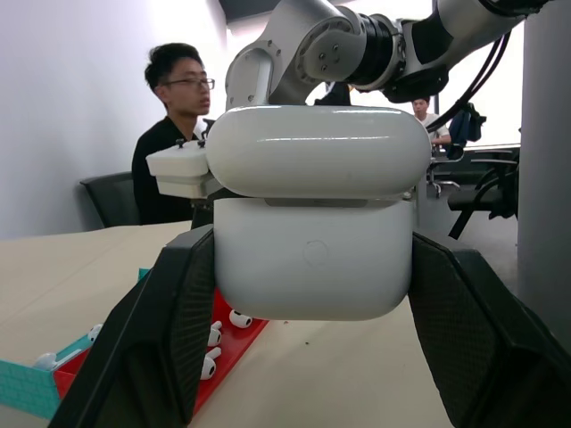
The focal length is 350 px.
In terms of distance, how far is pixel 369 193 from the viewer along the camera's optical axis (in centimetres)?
7.9

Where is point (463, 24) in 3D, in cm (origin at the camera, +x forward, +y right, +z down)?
(27.5, 14.3, -15.2)

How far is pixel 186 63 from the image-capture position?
0.984 m

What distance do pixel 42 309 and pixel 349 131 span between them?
47.1cm

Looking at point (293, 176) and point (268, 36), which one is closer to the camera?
point (293, 176)

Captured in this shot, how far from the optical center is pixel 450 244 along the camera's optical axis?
0.259ft

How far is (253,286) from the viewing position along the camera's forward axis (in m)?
0.085

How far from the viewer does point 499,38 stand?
0.294 m

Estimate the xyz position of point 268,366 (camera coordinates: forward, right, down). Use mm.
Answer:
(270, -11, 116)

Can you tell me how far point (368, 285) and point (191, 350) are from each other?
0.136ft

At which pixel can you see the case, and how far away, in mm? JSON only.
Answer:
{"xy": [316, 224], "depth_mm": 84}

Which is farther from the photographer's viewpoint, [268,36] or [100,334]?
[268,36]

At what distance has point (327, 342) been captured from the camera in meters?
0.294

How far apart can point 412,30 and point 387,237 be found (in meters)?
0.294

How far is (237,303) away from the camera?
0.088 m

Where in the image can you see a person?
(175, 133)

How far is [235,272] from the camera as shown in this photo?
0.087 meters

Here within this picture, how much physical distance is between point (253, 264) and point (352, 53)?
251mm

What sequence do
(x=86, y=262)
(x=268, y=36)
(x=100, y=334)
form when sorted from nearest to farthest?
(x=100, y=334)
(x=268, y=36)
(x=86, y=262)
